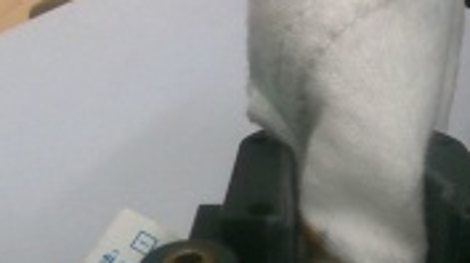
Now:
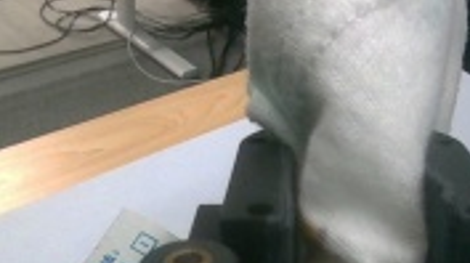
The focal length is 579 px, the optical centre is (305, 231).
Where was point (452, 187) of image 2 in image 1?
on the gripper
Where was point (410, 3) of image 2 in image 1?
moved
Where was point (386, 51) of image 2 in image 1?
moved
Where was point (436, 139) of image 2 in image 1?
on the gripper
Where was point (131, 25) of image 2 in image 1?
out of view
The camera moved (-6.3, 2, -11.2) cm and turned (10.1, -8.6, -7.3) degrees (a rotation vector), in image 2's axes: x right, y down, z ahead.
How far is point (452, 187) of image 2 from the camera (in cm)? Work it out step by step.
Same point in image 1: it moves with the camera, so can't triangulate
Depth ≈ 8.7 cm
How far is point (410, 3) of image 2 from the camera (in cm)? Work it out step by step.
Same point in image 1: it moved, so can't triangulate
Depth ≈ 9.1 cm
